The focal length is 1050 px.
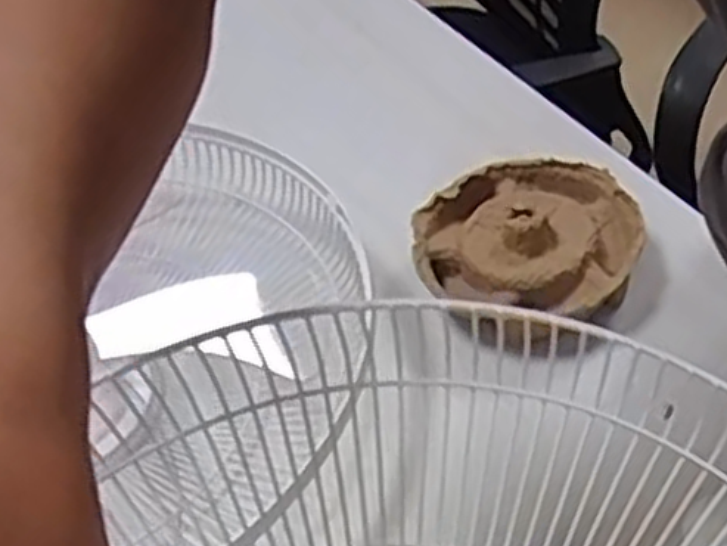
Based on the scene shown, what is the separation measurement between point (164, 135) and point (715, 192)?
1.268 feet

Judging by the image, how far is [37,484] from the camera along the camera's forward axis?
0.837ft

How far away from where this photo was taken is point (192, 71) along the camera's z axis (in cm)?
40.0

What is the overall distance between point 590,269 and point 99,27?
0.430 meters

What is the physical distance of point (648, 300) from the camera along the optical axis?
2.373ft

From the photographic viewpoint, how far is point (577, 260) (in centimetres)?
70.7

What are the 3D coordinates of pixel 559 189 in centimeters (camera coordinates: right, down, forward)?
(14.8, -6.3, 78.4)

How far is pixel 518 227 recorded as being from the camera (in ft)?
2.366

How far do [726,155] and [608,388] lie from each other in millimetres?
161

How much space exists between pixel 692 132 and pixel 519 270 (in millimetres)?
394

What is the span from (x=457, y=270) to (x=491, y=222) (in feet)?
0.139

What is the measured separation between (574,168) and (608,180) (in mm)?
28

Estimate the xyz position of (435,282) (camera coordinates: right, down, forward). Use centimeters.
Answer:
(5.3, 0.7, 75.3)

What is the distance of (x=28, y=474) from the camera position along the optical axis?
0.836ft

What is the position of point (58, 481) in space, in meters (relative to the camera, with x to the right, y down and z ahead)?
(-0.071, 0.050, 0.259)

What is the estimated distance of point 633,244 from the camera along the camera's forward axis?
2.347 feet

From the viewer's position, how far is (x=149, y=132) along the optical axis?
1.215 ft

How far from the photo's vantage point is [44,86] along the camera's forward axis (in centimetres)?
34.0
